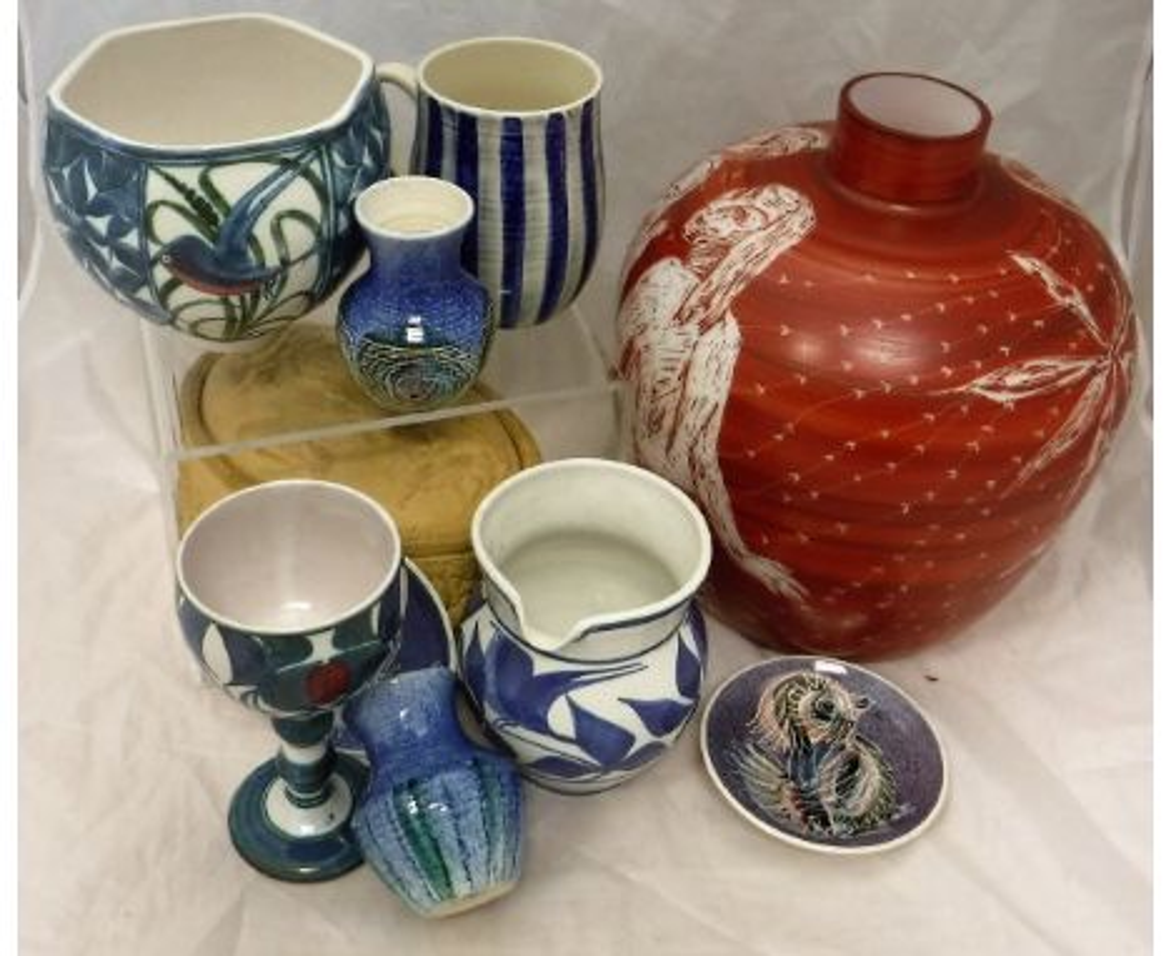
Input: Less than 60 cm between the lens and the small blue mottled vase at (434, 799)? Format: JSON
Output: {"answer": false}
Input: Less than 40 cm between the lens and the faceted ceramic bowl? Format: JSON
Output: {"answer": false}
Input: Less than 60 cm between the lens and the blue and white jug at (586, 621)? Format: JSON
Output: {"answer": false}
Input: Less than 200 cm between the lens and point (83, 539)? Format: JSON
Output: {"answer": true}
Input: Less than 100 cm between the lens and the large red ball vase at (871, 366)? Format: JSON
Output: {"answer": true}
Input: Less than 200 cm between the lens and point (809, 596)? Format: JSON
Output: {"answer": true}
